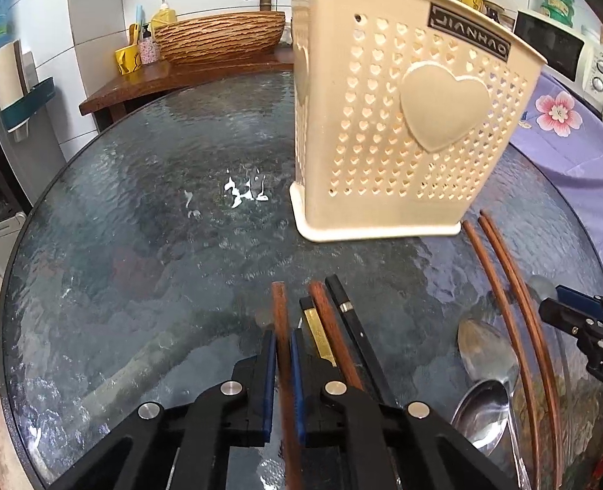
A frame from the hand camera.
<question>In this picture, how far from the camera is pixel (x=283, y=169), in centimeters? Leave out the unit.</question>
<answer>22.9</answer>
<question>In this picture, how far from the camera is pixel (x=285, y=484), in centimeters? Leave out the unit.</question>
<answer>8.3</answer>
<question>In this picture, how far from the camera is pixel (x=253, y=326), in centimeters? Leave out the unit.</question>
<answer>13.5</answer>
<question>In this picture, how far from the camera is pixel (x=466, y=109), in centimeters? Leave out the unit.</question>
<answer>10.6</answer>
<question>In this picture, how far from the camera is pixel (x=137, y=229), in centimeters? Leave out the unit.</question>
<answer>17.5</answer>
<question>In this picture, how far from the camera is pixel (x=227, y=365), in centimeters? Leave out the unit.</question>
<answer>12.0</answer>
